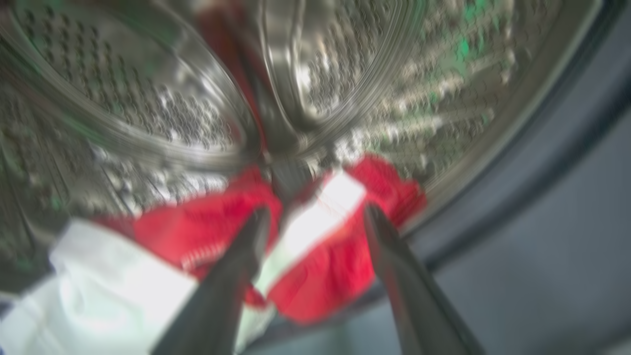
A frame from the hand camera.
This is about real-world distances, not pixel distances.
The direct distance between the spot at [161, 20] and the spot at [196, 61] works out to 57 millimeters.
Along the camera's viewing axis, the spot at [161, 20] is 284 millimeters out.
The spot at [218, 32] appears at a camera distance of 302 millimeters.
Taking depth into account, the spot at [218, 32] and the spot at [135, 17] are 97 millimeters apart.
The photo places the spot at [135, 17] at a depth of 276 millimeters.
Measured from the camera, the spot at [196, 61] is 319 millimeters away.
